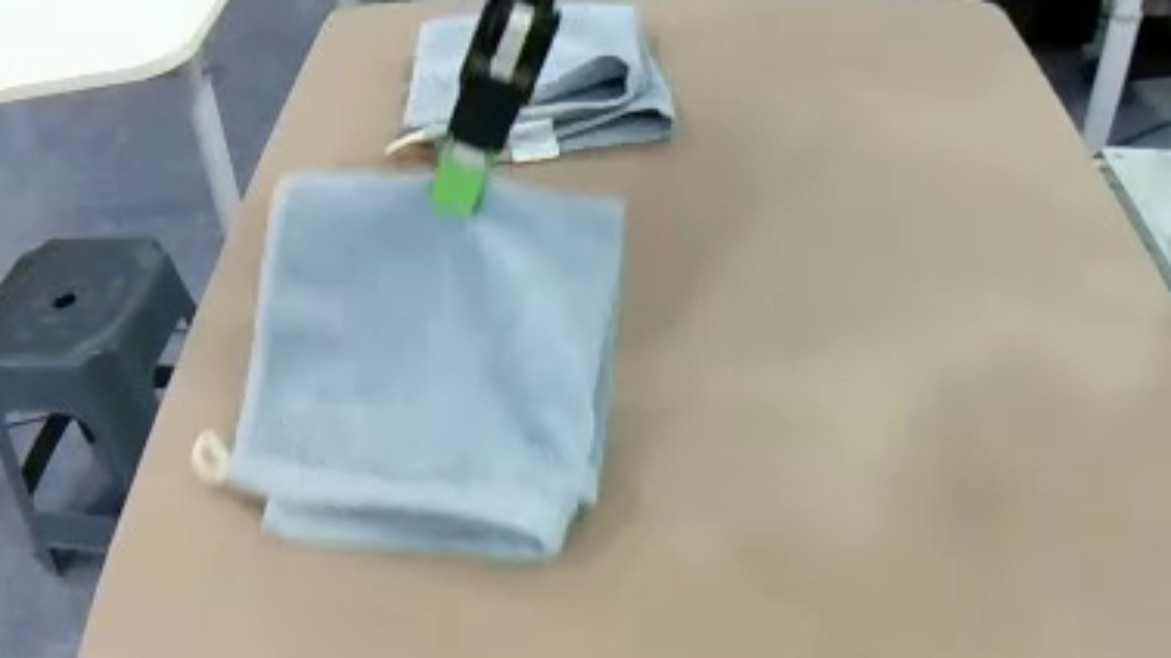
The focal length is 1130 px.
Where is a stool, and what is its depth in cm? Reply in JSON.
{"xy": [66, 342], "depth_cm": 130.0}
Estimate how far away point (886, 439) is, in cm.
57.5
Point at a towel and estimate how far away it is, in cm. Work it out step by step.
Position in the image: (430, 370)
Opposite edges: (392, 547), (422, 179)
Span in pixels = sqrt((422 - 392)^2 + (547 - 179)^2) = 369 px
Actual span ≈ 17.7 cm
Distance = focal length * actual span / span in pixels = 1130 * 17.7 / 369 = 54.2 cm
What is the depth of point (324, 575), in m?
0.509
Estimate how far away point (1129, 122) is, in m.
2.489
